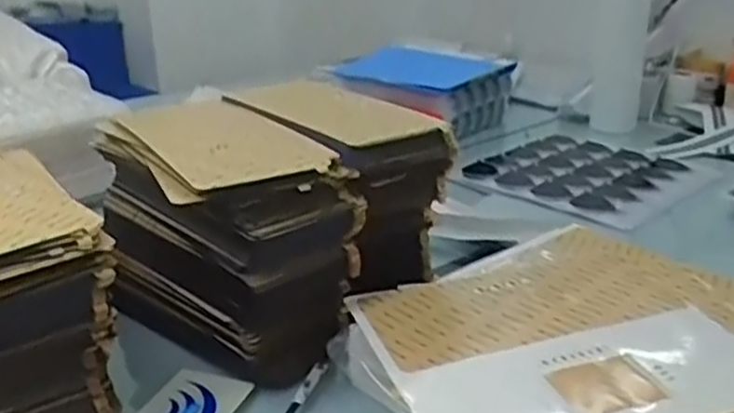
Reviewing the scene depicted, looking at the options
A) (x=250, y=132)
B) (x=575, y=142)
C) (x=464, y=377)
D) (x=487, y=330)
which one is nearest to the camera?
(x=464, y=377)

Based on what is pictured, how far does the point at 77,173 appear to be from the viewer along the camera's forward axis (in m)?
0.995

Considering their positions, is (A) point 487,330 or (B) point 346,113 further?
(B) point 346,113

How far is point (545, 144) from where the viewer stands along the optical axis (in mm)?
1352

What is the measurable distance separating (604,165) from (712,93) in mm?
484

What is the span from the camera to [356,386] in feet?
2.166

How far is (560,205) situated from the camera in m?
1.079

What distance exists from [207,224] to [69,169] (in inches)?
16.44

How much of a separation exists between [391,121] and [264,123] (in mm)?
141

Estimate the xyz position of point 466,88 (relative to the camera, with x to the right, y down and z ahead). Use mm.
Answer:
(193, -229, 1405)

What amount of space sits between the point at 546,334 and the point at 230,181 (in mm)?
306

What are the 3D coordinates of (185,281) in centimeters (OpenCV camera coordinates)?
(-18.1, 7.5, 72.3)

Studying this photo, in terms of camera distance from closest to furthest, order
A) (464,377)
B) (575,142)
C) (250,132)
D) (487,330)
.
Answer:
(464,377)
(487,330)
(250,132)
(575,142)

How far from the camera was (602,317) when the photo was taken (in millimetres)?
663

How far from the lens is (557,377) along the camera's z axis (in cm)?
58.9

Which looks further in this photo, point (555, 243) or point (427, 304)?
point (555, 243)

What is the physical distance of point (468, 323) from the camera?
65.8cm

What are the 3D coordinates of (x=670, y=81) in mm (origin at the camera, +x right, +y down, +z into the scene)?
(651, -269, 1551)

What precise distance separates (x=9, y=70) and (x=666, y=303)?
5.085 ft

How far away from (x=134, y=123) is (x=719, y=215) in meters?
0.825

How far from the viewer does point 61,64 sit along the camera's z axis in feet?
5.663

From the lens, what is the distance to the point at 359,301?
2.319ft

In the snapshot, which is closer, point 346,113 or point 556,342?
point 556,342
